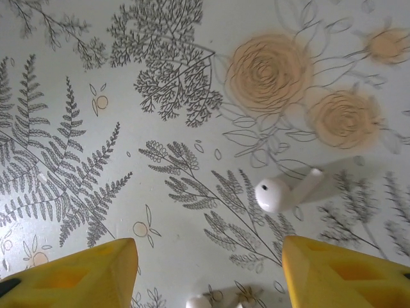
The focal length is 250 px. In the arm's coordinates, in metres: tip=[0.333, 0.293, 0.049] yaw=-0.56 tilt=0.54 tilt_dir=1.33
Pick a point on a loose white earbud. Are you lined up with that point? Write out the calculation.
Loose white earbud: at (282, 191)
Where the gripper would land: (221, 229)
Gap right in the image ≈ 0.029 m
Gap up in the image ≈ 0.020 m
Image right, in the arm's axes = (cos(yaw), sin(yaw)) = (cos(-0.56), sin(-0.56)) = (0.847, -0.531)
Image up, in the arm's axes = (-sin(yaw), cos(yaw)) = (0.531, 0.847)
Move = gap right * image right + gap up * image up = 0.029 * (0.847, -0.531) + 0.020 * (0.531, 0.847) = (0.035, 0.002) m
Target = tip + move = (0.333, 0.293) + (0.035, 0.002) = (0.368, 0.295) m
Length of the move = sqrt(0.035^2 + 0.002^2) = 0.035 m
Lined up (within 0.02 m)? 0.035 >= 0.02, so no
